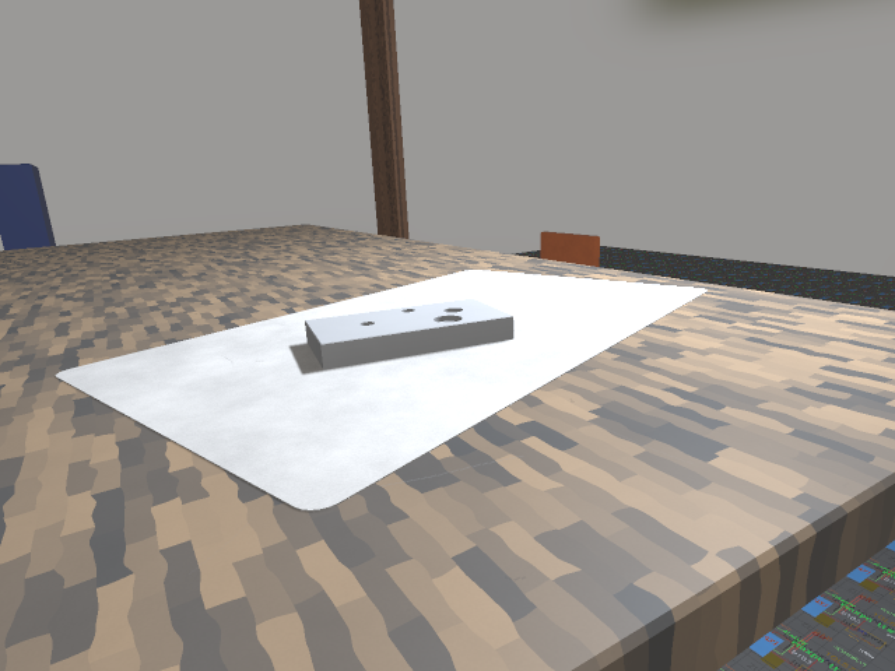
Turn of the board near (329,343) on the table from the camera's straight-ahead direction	69 deg
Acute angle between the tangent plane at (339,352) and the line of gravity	0 deg
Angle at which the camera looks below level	16 deg
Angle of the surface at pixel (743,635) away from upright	0 deg
